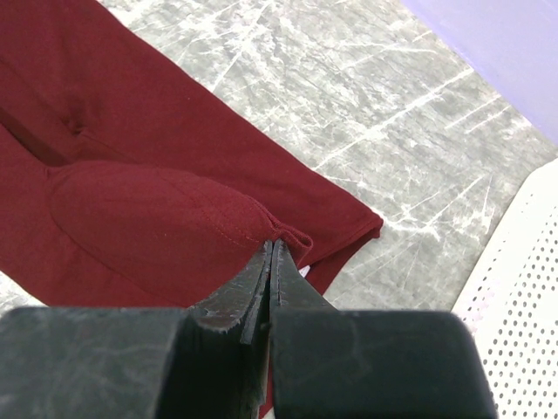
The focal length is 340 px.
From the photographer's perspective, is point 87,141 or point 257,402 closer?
point 257,402

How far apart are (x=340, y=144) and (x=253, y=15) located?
0.171m

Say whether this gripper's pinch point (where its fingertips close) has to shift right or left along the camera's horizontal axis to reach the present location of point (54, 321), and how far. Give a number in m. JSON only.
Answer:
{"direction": "left", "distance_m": 0.018}

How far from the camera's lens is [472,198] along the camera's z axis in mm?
383

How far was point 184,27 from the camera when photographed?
14.05 inches

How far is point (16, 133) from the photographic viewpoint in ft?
1.017

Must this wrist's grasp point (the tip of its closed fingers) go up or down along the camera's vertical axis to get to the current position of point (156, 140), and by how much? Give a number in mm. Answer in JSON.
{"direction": "up", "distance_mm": 83}

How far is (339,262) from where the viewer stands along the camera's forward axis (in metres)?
0.335

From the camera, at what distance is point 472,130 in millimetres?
397

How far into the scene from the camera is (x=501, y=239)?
36.7cm

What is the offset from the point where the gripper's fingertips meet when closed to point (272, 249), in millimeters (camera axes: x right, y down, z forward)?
(0, -2, -12)

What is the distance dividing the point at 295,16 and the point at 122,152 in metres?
0.238

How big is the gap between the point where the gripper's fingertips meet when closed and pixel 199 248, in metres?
0.083

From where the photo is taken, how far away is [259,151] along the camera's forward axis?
1.115 ft

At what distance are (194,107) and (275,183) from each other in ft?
0.358

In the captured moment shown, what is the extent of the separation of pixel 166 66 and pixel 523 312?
17.84 inches

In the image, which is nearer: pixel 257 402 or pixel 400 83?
pixel 257 402

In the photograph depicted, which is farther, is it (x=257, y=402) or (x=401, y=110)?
(x=401, y=110)

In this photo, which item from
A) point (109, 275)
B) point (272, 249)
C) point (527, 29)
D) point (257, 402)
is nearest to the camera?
point (257, 402)

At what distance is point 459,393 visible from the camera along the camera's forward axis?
29 millimetres

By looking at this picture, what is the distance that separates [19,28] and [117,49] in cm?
8.7

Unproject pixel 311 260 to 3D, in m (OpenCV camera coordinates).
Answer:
(0.024, 0.049, 0.320)

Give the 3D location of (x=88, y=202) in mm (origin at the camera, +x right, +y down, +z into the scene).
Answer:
(-155, -4, 266)

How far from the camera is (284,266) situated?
0.112 meters

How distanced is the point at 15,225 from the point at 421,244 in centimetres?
38.1

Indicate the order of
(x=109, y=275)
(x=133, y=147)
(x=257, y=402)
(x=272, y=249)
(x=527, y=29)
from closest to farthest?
(x=257, y=402), (x=272, y=249), (x=109, y=275), (x=133, y=147), (x=527, y=29)

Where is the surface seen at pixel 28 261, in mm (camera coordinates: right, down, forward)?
(-216, 45, 285)
